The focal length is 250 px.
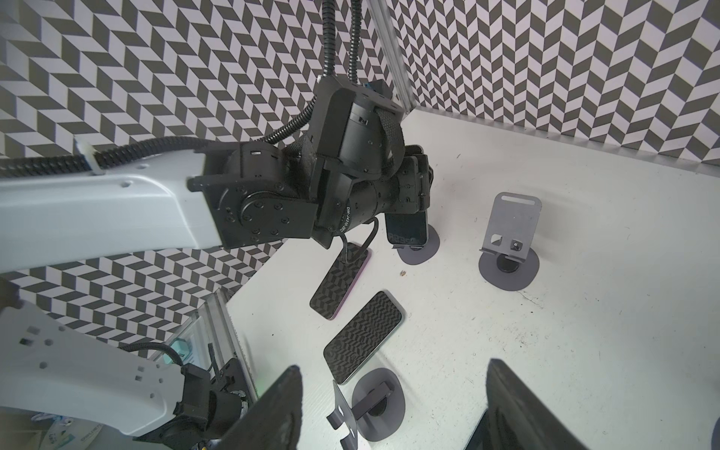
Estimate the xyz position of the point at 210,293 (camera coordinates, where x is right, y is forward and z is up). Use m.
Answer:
(-0.461, 0.646, -0.136)

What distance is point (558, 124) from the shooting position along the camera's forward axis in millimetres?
491

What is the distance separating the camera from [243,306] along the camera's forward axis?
1.884ft

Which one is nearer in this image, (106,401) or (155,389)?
(106,401)

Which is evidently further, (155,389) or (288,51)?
(288,51)

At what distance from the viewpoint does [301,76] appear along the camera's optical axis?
57.2 cm

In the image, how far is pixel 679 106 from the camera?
0.350 m

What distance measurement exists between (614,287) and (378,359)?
1.133 feet

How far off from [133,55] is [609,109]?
0.777m

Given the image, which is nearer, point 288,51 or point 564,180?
point 564,180

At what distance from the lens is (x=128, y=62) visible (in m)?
0.400

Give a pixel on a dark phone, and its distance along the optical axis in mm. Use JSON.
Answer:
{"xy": [407, 229], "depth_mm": 406}

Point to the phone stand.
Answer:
[419,252]

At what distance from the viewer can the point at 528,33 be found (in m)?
0.419

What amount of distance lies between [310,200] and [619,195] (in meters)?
0.458

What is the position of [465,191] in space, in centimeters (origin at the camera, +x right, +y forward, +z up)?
(16.0, 50.9, 9.1)

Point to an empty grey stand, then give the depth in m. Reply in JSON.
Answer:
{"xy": [510, 240], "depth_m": 0.343}

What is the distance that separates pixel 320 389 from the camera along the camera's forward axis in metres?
0.409

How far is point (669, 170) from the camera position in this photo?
37.8cm

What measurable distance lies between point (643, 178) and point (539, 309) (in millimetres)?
260
